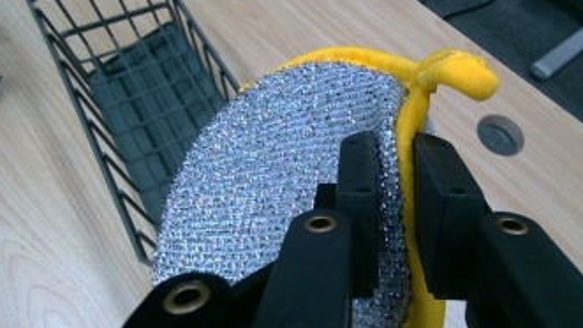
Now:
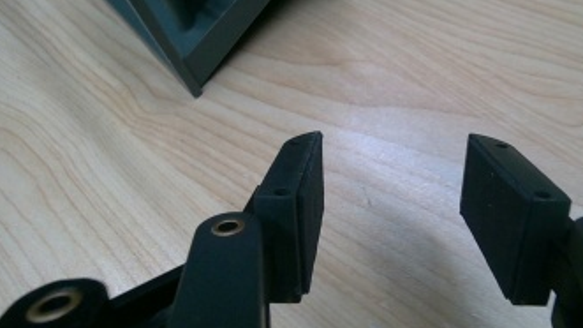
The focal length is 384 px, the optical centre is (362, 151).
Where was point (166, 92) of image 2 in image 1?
hidden
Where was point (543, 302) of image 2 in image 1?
on the gripper
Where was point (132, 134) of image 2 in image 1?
hidden
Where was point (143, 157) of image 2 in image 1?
out of view
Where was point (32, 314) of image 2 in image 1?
on the gripper
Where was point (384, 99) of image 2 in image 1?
out of view
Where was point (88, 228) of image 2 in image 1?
out of view
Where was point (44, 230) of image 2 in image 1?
out of view
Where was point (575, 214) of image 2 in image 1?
on the gripper
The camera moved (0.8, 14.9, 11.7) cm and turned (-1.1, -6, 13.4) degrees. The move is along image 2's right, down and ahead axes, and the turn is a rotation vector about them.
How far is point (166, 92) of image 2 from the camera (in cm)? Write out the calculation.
In image 1: hidden, so can't triangulate
Depth by eye ≈ 17.2 cm
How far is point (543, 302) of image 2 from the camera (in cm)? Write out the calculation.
In image 1: it moves with the camera, so can't triangulate
Depth by eye ≈ 7.9 cm
